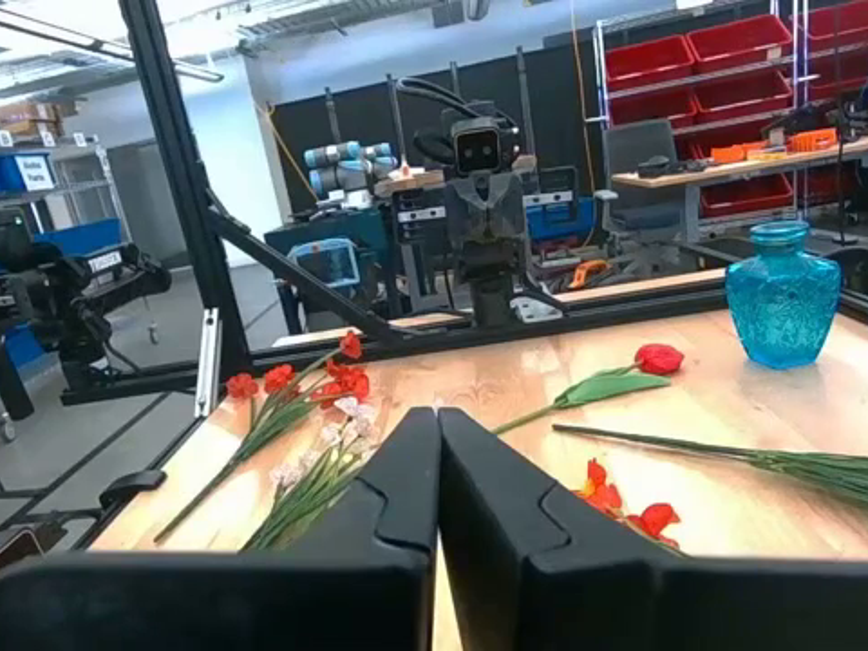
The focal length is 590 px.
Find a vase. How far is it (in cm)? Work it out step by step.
Position in the image: (783, 292)
Opposite edges: (783, 219), (783, 367)
Size in the image = 367 − 219 = 148 px
True size ≈ 13.4 cm
Distance = focal length × true size / size in the image = 590 × 13.4 / 148 = 53.4 cm
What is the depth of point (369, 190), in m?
2.857
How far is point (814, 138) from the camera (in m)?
2.789
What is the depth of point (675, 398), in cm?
52.2
